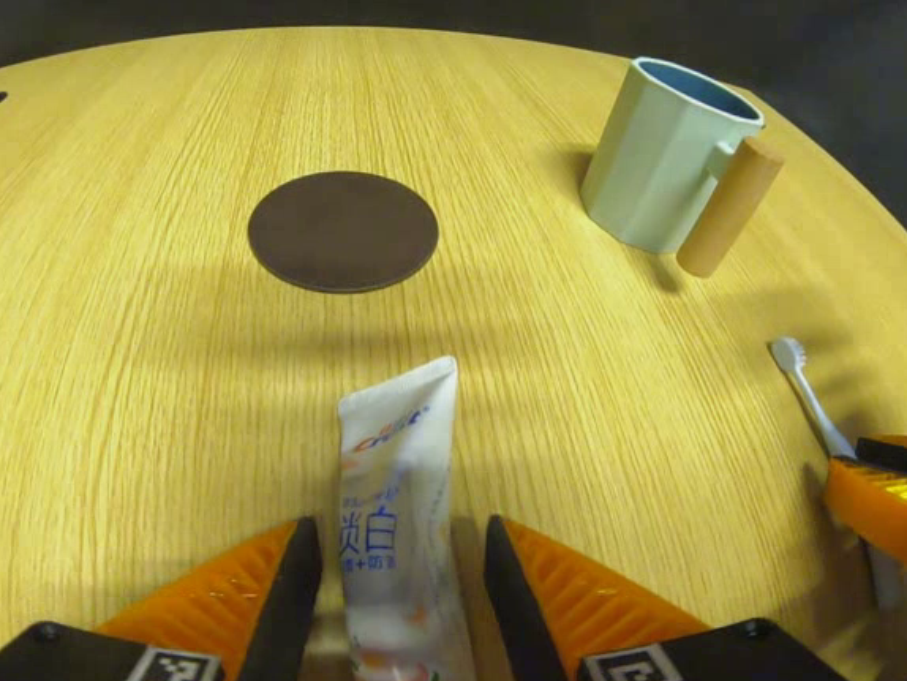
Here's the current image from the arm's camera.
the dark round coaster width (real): 9 centimetres
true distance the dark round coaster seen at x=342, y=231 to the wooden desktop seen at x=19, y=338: 15 centimetres
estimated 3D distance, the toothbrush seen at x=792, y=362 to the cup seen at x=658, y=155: 13 centimetres
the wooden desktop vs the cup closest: The wooden desktop
